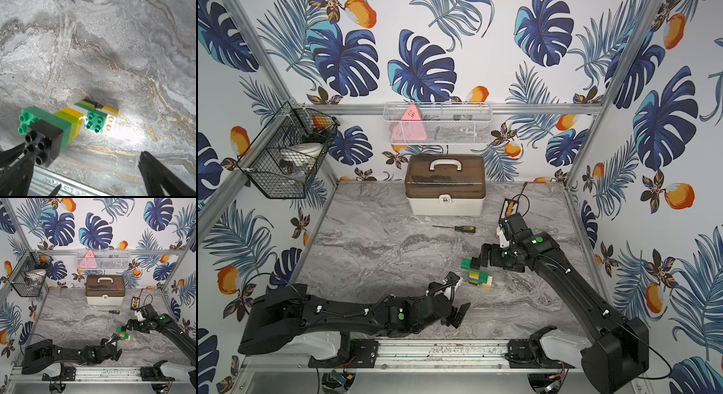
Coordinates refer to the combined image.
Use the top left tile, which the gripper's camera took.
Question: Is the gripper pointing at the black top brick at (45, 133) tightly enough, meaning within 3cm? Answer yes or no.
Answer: no

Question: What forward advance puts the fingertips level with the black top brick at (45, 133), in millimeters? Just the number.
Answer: 19

